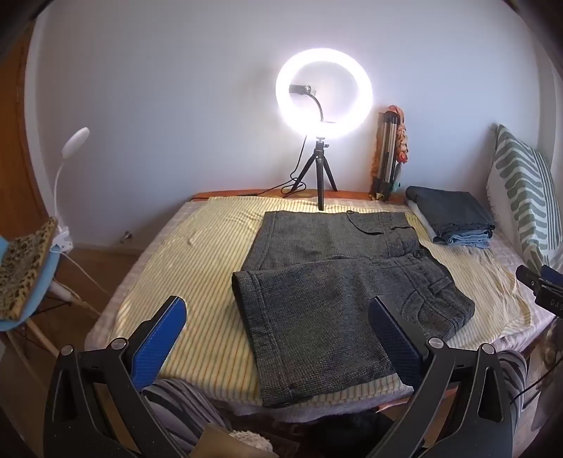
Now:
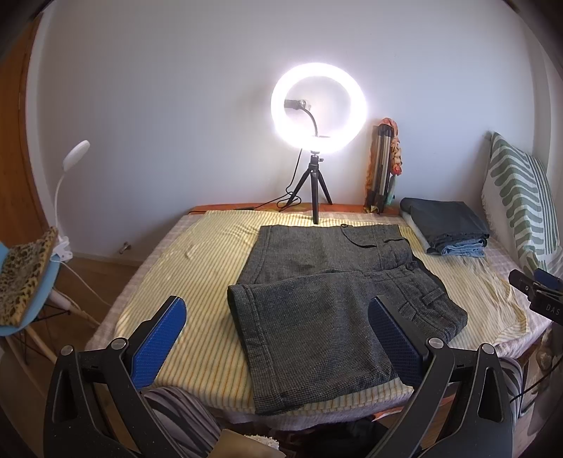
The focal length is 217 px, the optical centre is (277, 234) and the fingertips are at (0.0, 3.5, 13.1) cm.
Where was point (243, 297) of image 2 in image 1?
[248, 284]
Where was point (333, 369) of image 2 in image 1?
[342, 359]
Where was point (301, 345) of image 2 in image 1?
[308, 333]
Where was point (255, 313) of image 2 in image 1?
[261, 300]
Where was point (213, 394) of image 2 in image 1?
[218, 385]
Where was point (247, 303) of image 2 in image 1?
[252, 290]
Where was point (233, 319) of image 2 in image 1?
[238, 307]
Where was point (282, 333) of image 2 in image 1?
[289, 321]
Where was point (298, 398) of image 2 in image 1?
[307, 390]
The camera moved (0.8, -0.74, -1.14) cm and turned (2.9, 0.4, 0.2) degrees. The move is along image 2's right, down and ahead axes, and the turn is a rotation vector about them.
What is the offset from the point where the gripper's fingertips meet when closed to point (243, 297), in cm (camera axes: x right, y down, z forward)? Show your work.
In image 1: (248, 284)
Lens distortion: small
With the camera's turn undone = (248, 284) rotated by (-2.9, -0.4, -0.2) degrees = (246, 296)
Parallax in x = 246 - 243 = 3 px, too small to triangulate
Depth by eye ≈ 32.3 cm
Right of the camera ≈ -5.3 cm
Down from the camera ≈ 9.8 cm
From the fingertips = (right, down, depth) - fingertips = (-5.3, 9.8, 32.3) - (0.0, 3.5, 13.1) = (-5.3, 6.3, 19.2) cm
Would the fingertips close on that exact spot? no
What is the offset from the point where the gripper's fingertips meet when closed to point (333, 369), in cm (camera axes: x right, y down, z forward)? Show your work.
In image 1: (342, 359)
Lens distortion: too large to triangulate
Depth by eye ≈ 23.0 cm
Right of the camera ≈ 7.1 cm
Down from the camera ≈ 17.2 cm
From the fingertips = (right, down, depth) - fingertips = (7.1, 17.2, 23.0) - (0.0, 3.5, 13.1) = (7.1, 13.7, 9.9) cm
Would the fingertips close on that exact spot? no
